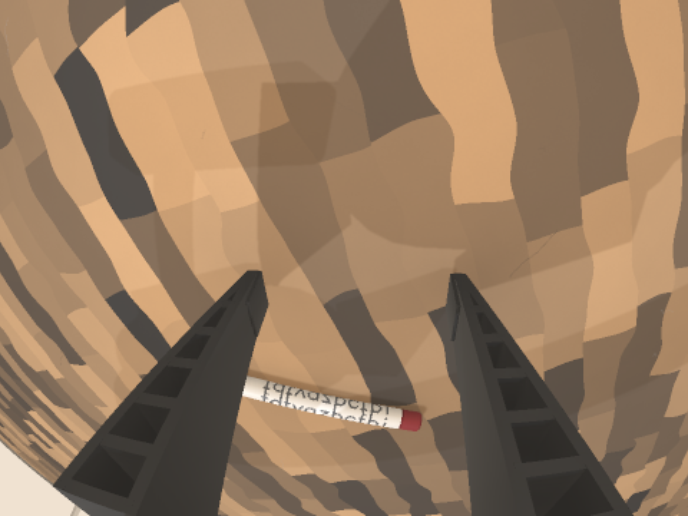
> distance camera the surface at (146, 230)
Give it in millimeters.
139
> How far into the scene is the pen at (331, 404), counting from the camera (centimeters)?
17.0
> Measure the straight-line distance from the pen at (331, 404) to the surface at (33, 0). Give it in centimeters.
20.5
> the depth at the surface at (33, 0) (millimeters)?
92
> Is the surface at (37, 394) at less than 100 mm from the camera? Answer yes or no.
no
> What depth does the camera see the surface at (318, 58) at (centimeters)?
9.9
